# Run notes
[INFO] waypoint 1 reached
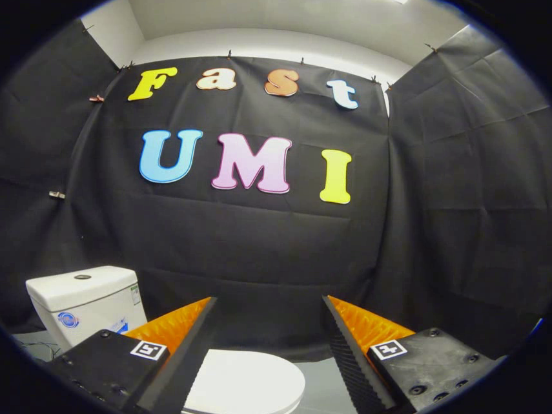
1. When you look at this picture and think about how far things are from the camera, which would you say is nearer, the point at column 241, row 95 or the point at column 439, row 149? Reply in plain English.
The point at column 439, row 149, I think.
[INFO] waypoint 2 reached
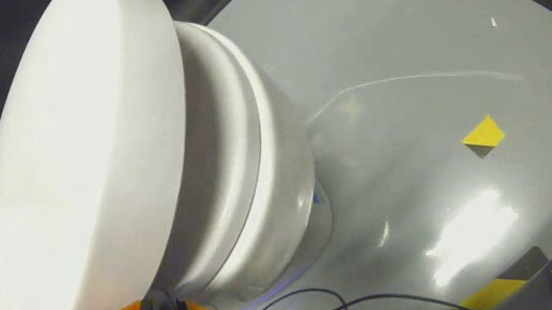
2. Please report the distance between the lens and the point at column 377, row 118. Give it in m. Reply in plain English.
0.612 metres or so.
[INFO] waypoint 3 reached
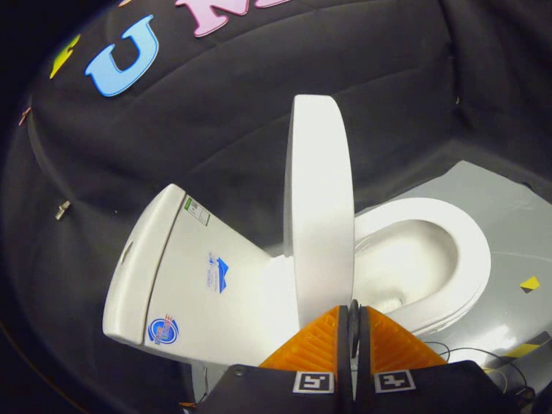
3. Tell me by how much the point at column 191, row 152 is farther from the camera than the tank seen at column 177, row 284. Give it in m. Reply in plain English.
by 0.489 metres
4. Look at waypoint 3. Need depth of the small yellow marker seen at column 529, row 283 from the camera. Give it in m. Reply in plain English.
0.435 metres from the camera.
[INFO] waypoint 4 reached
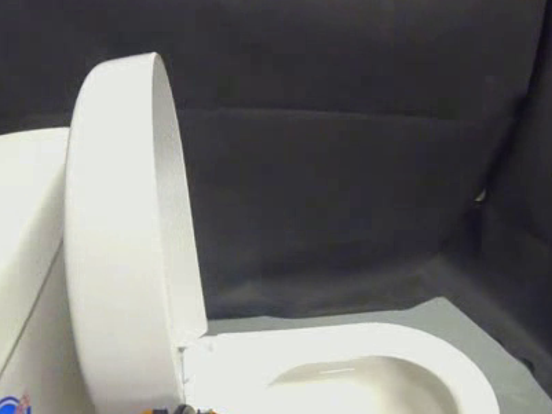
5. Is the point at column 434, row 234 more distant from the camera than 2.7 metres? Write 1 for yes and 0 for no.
0
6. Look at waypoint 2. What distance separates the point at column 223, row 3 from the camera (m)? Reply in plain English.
1.052 metres, roughly.
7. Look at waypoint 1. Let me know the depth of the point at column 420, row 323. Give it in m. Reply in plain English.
Approximately 0.655 metres.
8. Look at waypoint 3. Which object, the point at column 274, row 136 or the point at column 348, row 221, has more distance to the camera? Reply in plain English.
The point at column 274, row 136 is farther.
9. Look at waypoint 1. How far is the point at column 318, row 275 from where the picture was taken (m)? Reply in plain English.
0.979 metres from the camera.
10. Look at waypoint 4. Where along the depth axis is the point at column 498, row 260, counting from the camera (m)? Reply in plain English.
Its depth is about 1.297 metres.
